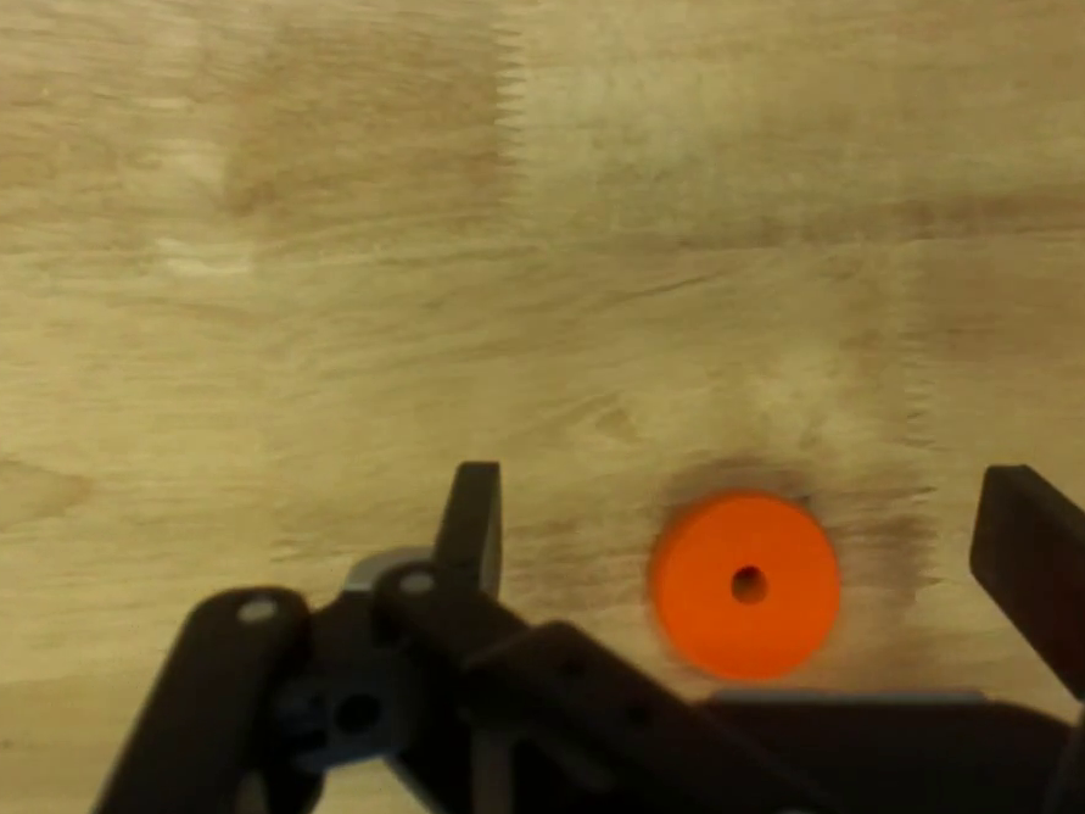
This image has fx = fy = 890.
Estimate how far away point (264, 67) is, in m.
0.178
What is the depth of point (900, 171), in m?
0.187
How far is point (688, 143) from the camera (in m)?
0.184
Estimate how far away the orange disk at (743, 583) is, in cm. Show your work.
True span ≈ 3.9 cm
Edges: (647, 577), (841, 591)
Span in pixels = √((841 - 647)² + (591 - 577)²) = 195 px
Depth = focal length × true span / span in pixels = 890 × 3.9 / 195 = 17.8 cm
